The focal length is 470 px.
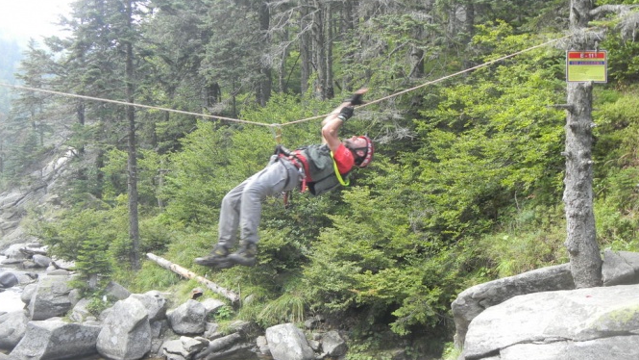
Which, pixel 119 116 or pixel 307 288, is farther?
pixel 119 116

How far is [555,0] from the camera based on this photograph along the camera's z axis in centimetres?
1270

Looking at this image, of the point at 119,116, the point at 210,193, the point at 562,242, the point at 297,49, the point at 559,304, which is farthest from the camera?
the point at 297,49

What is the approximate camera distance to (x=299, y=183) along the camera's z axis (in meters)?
5.77

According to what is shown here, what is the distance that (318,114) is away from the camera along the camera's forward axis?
1512 cm

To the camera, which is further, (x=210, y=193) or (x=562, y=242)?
(x=210, y=193)

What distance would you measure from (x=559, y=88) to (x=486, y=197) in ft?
10.0

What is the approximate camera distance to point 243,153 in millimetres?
15954

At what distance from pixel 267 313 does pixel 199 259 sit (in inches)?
339

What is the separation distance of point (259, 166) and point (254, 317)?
482 cm

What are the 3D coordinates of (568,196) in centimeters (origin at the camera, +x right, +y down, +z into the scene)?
(373, 25, 718)

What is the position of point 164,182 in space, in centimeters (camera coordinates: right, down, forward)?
(-815, 13, 2484)

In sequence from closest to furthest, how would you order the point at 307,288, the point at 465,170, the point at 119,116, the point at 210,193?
the point at 465,170 → the point at 307,288 → the point at 210,193 → the point at 119,116

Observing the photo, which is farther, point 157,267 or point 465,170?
point 157,267

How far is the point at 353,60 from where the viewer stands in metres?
16.5

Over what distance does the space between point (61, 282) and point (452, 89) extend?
14.4 meters

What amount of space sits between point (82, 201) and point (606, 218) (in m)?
22.7

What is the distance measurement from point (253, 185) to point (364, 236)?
21.0 feet

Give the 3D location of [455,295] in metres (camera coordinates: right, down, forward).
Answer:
(2.85, 2.42, 9.99)

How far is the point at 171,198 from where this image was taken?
71.8 feet

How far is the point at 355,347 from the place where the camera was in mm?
11466

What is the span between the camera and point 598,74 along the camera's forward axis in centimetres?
652

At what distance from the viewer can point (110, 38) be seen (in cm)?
1708
